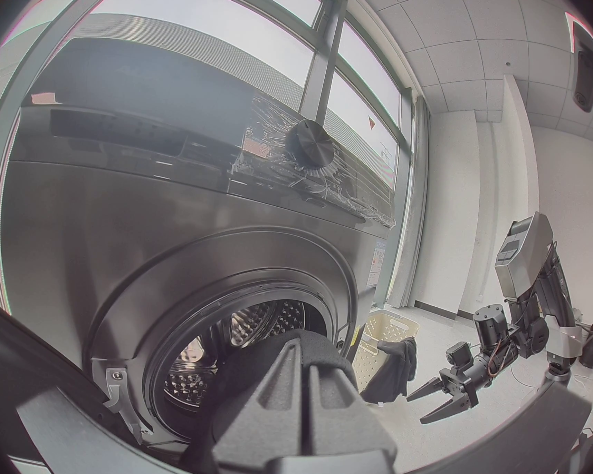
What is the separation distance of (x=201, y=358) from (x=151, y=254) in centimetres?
50.7

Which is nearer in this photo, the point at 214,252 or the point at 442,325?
the point at 214,252

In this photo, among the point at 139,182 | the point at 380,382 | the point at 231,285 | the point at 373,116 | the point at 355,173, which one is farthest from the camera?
the point at 373,116

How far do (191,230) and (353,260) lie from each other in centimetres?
25.9

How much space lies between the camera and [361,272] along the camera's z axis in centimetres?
33.6

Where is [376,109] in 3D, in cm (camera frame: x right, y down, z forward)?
(73.1, -119.3, 136.6)

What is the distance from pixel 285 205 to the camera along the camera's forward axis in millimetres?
197

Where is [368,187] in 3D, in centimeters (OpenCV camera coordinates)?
(12.9, -9.1, 30.4)

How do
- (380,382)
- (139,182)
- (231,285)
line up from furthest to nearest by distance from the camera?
(380,382) > (231,285) > (139,182)

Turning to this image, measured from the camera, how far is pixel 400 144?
1793 mm

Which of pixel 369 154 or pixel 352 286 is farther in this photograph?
pixel 369 154

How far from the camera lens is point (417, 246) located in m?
1.894

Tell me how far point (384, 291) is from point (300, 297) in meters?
2.001

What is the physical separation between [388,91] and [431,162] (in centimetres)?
109.5

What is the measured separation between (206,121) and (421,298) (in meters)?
2.589

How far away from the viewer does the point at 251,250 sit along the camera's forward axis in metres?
0.187

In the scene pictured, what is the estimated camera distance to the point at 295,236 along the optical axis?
0.718ft

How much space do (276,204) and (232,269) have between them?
0.269ft

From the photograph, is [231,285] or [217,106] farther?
[231,285]

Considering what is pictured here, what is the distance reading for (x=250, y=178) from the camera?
0.164 m

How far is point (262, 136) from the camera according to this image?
161 millimetres

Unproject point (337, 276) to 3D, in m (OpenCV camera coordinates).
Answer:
(0.069, 0.066, 0.293)

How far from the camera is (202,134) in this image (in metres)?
0.124
